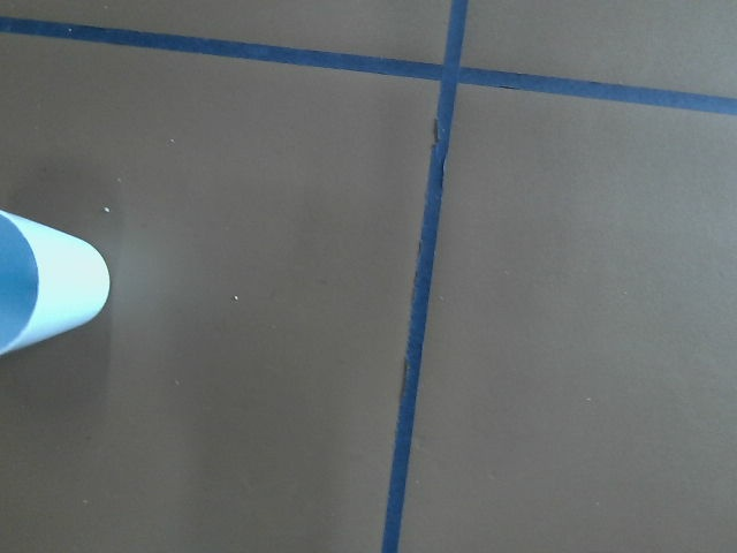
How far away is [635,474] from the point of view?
32.7cm

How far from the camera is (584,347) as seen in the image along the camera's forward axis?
32.9 centimetres

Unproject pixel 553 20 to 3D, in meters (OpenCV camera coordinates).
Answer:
(0.114, -0.158, 0.330)

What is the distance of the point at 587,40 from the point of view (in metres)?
0.33

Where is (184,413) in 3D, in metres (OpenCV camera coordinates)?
(-0.118, 0.088, 0.339)

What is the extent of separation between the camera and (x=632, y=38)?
1.076 feet

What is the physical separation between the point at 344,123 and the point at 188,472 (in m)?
0.24

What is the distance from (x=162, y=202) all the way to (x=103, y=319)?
3.33 inches

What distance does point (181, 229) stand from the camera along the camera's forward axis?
339mm

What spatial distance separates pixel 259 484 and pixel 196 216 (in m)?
0.17

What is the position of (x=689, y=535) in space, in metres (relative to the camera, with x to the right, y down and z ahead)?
(0.196, 0.160, 0.325)

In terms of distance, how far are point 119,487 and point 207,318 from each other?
12.3 centimetres

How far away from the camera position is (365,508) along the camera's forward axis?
0.33 meters

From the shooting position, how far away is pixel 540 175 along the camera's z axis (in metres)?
0.33

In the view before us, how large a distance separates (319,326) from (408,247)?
0.07 m

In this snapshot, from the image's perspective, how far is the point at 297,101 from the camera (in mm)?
336

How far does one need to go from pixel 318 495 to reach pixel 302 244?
0.519 ft

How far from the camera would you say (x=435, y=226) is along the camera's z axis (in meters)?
0.33
